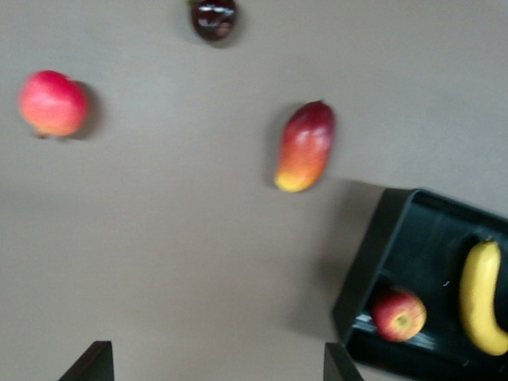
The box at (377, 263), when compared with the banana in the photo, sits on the left.
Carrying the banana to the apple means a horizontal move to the left in the frame.
